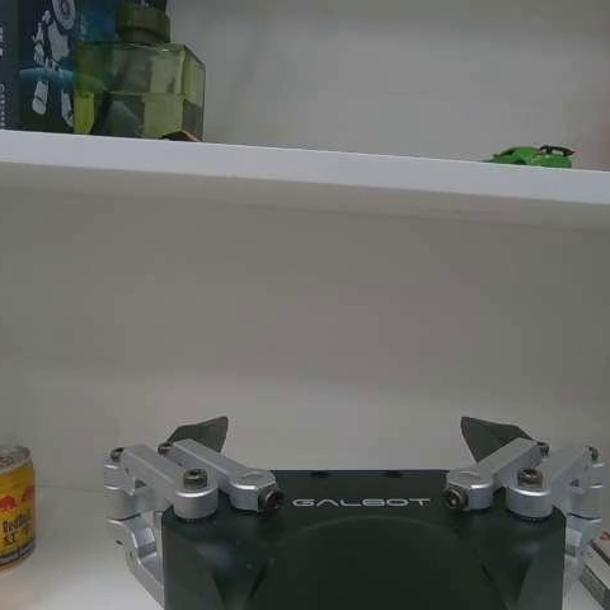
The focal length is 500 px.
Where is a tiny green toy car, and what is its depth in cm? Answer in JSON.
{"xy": [522, 155], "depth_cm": 33.3}
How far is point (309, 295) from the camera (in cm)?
52.7
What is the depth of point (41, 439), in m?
0.556
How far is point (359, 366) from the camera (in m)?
0.537
